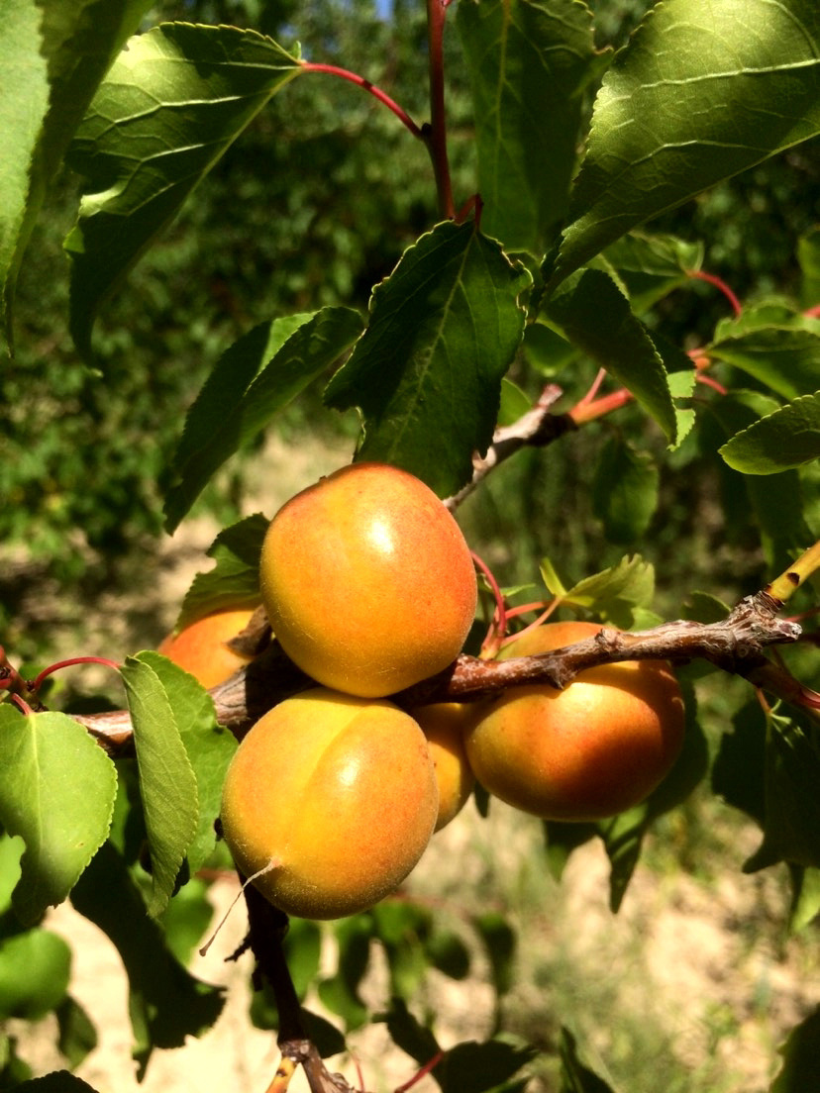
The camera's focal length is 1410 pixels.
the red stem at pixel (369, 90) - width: 2 millimeters
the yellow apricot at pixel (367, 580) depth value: 278 millimeters
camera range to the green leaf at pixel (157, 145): 291 millimeters
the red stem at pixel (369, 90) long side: 32 millimeters
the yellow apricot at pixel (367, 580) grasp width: 45 millimeters
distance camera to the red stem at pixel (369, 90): 327 millimeters
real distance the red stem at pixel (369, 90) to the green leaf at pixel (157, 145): 60 millimeters
